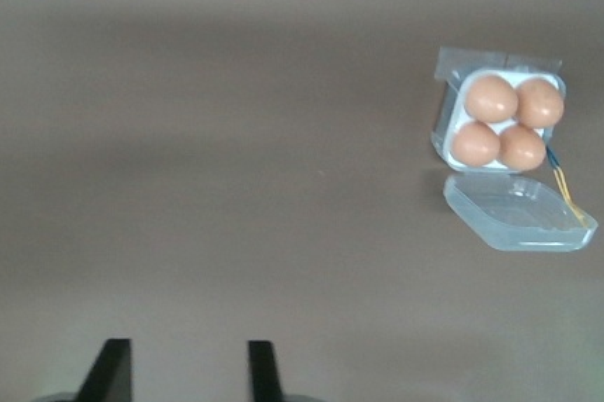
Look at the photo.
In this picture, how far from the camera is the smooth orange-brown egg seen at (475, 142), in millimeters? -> About 490 millimeters.
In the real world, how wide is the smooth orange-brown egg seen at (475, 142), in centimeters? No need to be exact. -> roughly 4 centimeters
